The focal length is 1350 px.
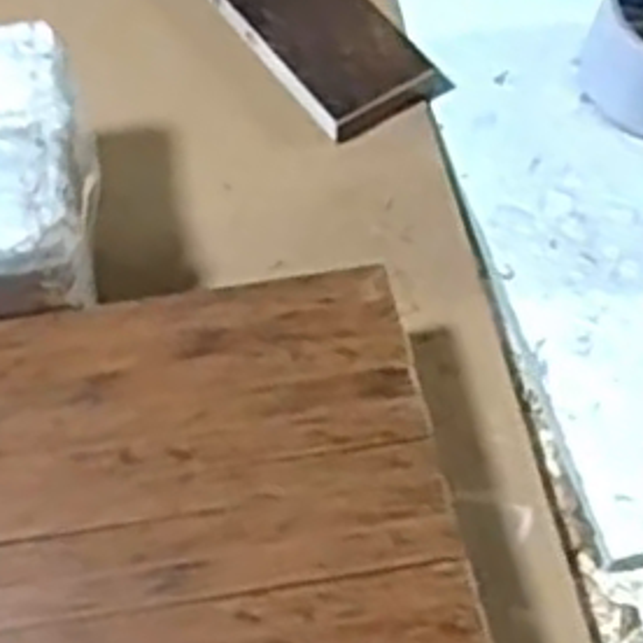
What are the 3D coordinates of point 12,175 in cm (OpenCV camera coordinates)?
(-11.9, -5.6, 51.4)

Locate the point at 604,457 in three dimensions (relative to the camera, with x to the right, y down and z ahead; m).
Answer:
(0.117, 0.056, 0.574)

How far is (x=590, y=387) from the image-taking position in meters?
0.591

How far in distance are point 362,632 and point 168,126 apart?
0.281 m

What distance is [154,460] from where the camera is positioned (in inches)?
19.49

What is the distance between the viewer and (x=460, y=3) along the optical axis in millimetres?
702

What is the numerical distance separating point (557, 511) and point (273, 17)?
277mm

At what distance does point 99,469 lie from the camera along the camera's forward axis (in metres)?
0.494

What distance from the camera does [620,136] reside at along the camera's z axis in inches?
25.84

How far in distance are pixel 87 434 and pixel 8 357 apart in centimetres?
4.5

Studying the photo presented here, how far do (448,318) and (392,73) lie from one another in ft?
0.430

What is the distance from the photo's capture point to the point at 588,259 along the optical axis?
62.4cm

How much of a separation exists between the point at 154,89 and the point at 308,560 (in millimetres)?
274

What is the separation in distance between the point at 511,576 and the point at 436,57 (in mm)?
271

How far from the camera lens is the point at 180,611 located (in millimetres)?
465

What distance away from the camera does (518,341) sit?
60.1 cm

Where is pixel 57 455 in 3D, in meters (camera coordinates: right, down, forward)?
(-0.098, 0.050, 0.497)

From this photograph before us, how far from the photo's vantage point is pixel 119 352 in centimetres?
51.7
